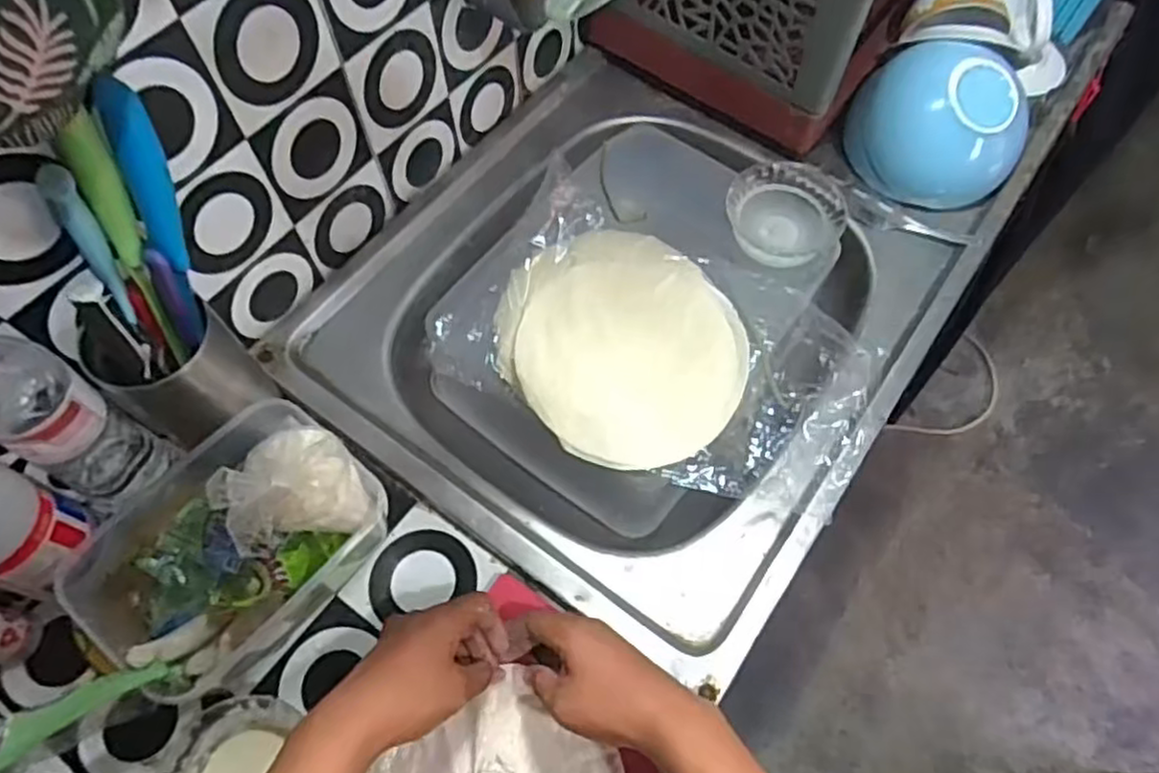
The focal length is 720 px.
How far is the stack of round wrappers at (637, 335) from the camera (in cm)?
63.0
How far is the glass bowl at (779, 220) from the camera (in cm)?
70.2
